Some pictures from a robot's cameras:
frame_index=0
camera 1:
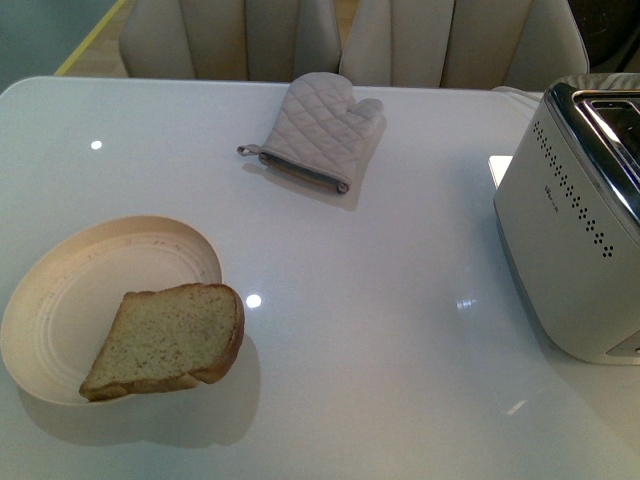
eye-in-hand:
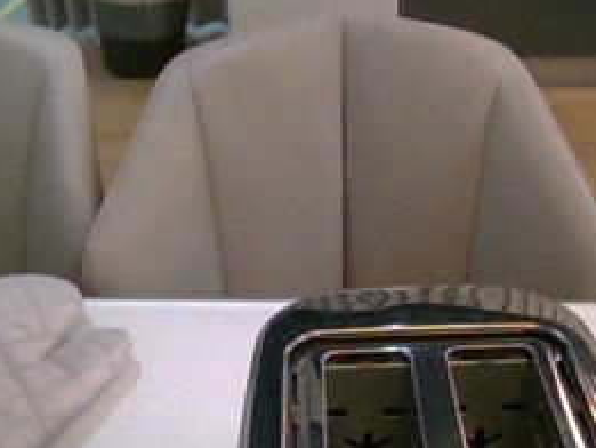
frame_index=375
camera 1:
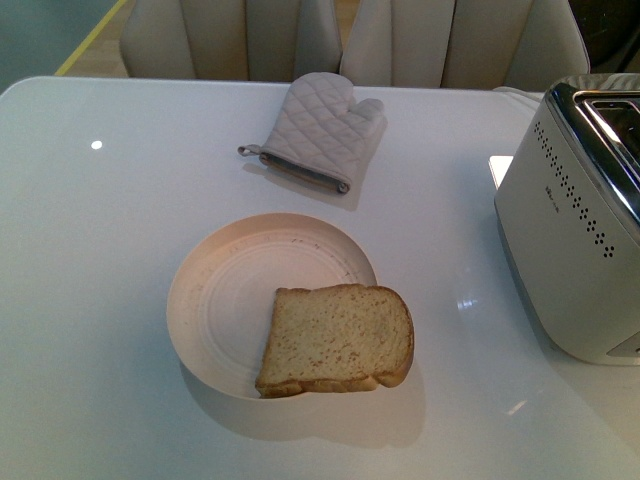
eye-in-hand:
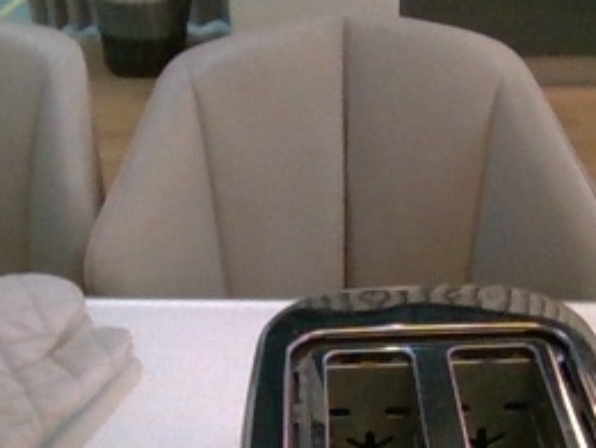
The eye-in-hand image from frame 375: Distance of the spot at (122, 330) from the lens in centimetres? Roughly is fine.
70 cm from the camera.
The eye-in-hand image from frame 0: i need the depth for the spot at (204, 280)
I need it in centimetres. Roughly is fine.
It's 88 cm away.
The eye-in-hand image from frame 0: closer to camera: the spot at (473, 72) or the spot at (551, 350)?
It's the spot at (551, 350).
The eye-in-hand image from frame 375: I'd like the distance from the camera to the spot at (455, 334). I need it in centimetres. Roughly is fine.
The camera is 40 cm from the spot at (455, 334).
